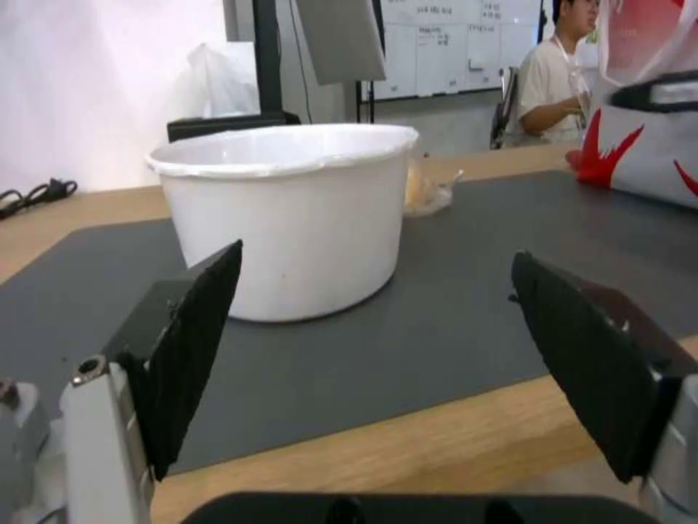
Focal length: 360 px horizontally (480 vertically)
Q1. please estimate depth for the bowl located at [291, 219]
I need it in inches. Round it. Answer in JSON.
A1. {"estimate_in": 9}

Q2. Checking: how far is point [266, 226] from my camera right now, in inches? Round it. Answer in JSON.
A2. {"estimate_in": 9}

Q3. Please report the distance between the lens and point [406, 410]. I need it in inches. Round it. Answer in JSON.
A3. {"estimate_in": 8}

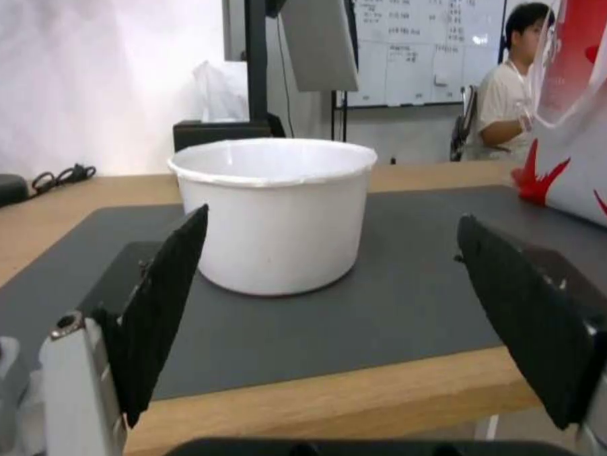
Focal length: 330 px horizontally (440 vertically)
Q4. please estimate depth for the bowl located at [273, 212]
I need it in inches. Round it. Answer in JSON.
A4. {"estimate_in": 12}

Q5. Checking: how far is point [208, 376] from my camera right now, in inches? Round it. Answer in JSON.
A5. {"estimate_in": 9}

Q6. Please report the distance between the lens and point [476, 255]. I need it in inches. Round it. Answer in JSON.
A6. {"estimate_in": 5}

